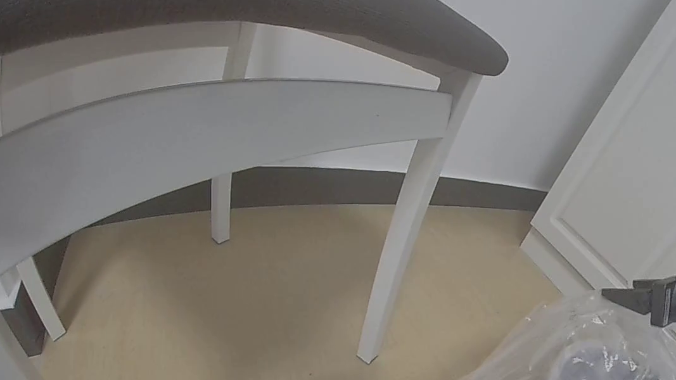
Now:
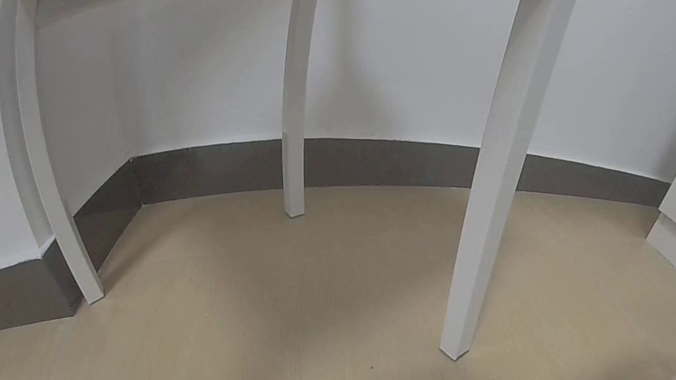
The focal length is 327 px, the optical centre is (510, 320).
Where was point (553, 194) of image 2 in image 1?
[443, 206]
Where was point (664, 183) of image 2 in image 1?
[540, 192]
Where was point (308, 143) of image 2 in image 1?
[234, 177]
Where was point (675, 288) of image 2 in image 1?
[541, 290]
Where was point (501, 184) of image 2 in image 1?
[401, 260]
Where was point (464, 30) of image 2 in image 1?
[371, 71]
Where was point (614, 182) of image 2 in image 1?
[497, 193]
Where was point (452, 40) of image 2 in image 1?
[360, 80]
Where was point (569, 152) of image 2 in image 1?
[458, 171]
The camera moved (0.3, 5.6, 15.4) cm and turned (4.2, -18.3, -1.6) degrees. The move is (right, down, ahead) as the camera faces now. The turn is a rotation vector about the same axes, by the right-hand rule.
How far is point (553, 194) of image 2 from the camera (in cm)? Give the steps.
Same point in image 1: (443, 206)
Lens distortion: small
Corrected for the turn = (443, 206) rotated by (-4.2, 18.3, 1.6) degrees = (552, 233)
Shift in y = 233 - 194 = 39 px
Pixels from centre = 233 - 320 = -87 px
Depth = (focal length * move down - pixels from centre * move ahead) / shift = (327 * 5.6 - (-87) * 15.4) / 39 = (1831.2 - (-1339.8)) / 39 = 3171 / 39 = 81.3 cm
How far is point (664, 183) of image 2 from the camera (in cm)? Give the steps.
Same point in image 1: (540, 192)
Lens distortion: too large to triangulate
Depth by eye ≈ 95.0 cm
